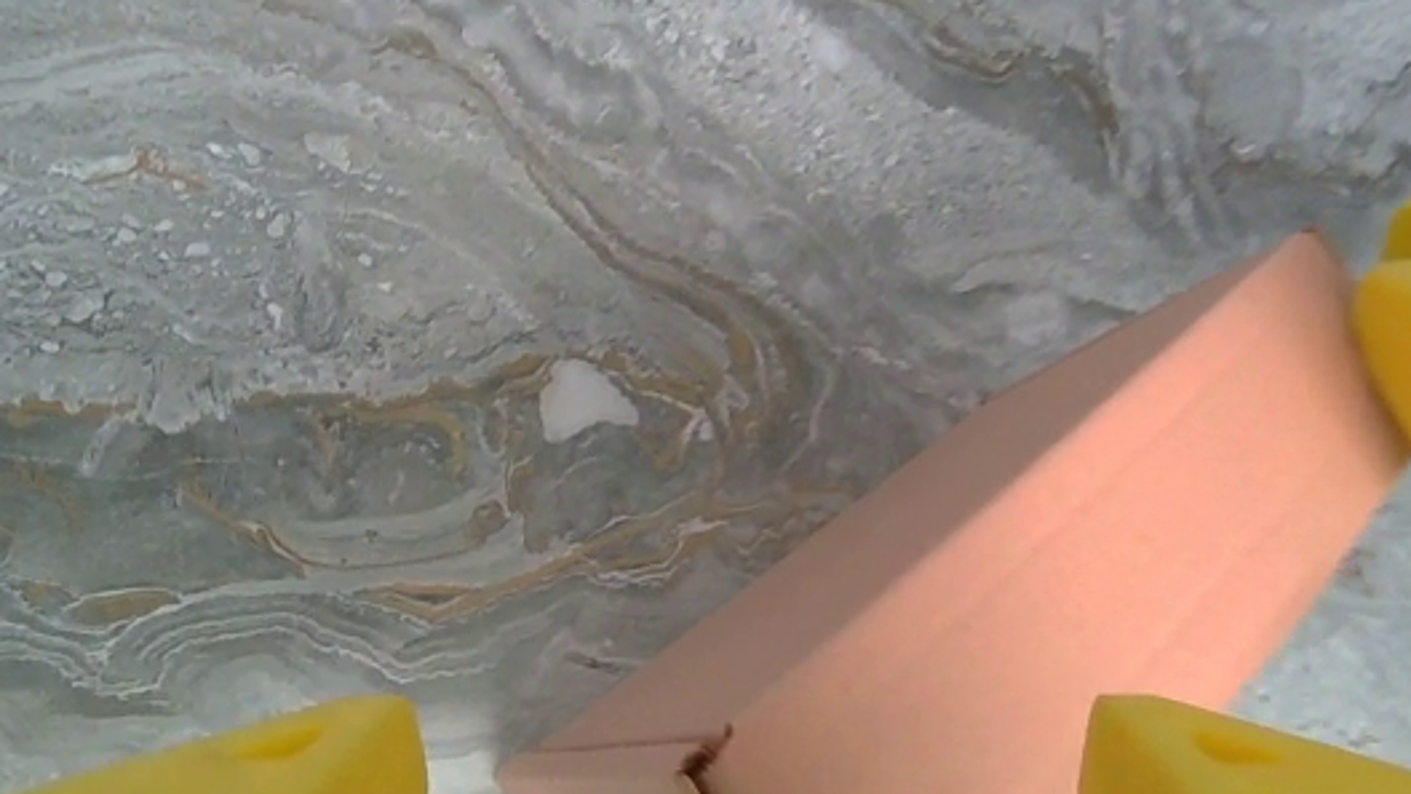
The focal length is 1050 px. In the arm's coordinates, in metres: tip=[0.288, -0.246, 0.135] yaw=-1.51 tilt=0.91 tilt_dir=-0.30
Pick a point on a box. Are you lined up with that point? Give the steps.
Box: at (1072, 546)
Spot straight below the gripper: (614, 761)
Gap right in the image ≈ 0.057 m
Gap up in the image ≈ 0.027 m
Image right, in the arm's axes = (cos(yaw), sin(yaw)) = (cos(-1.51), sin(-1.51)) = (0.061, -0.998)
Image up, in the arm's axes = (-sin(yaw), cos(yaw)) = (0.998, 0.061)
Move = gap right · image right + gap up · image up = 0.057 · (0.061, -0.998) + 0.027 · (0.998, 0.061) = (0.030, -0.055) m
Target = tip + move = (0.288, -0.246) + (0.030, -0.055) = (0.318, -0.301) m
Length of the move = √(0.030² + (-0.055)²) = 0.063 m
Lined up (within 0.02 m)? 0.063 ≥ 0.02, so no
